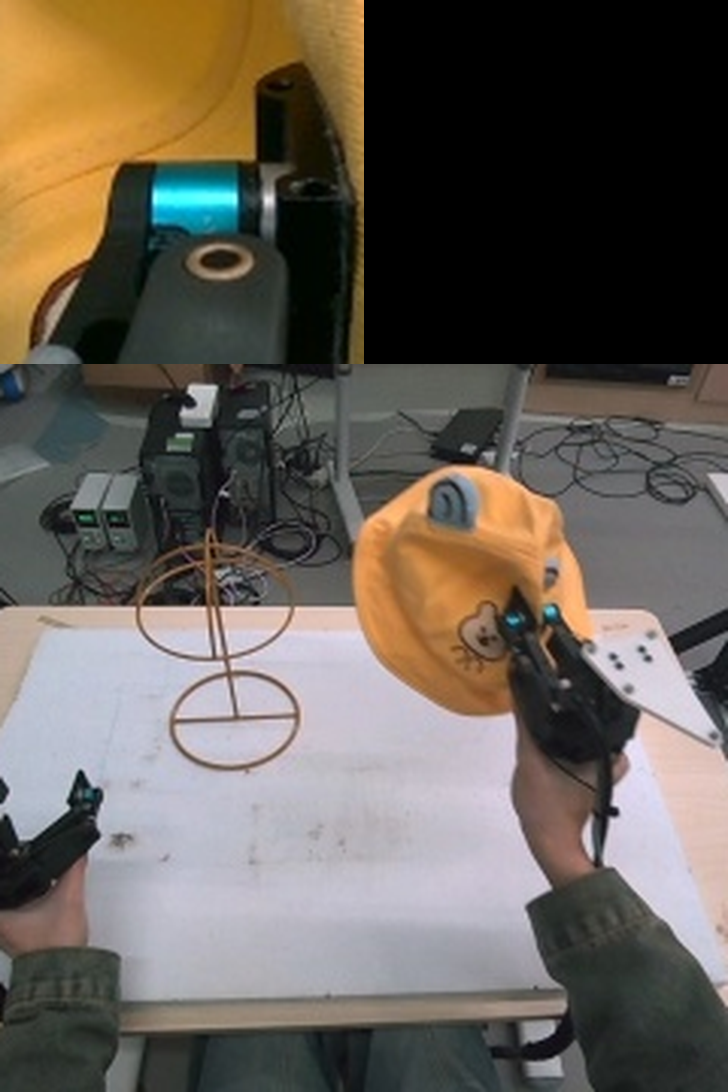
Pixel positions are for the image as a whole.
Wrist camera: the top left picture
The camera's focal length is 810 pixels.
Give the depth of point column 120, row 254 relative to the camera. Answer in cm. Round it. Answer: 8 cm.
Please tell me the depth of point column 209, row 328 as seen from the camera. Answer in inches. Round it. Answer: 3 in.
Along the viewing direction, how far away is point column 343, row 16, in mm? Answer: 89 mm.
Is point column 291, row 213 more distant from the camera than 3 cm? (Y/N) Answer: Y.
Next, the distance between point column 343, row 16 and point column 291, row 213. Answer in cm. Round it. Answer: 2 cm.
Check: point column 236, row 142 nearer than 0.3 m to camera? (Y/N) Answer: Y.
